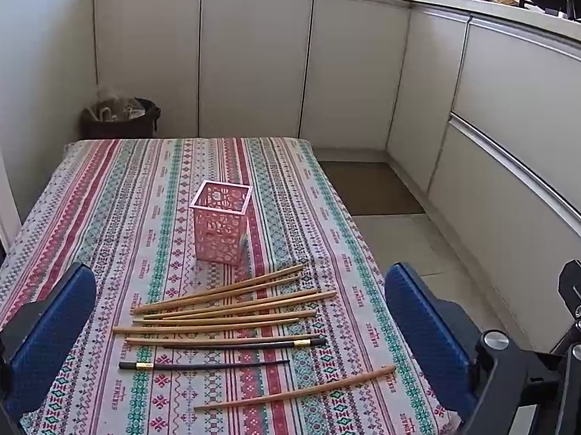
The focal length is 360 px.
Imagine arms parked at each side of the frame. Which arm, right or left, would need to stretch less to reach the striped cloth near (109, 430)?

left

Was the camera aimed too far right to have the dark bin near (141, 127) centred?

yes

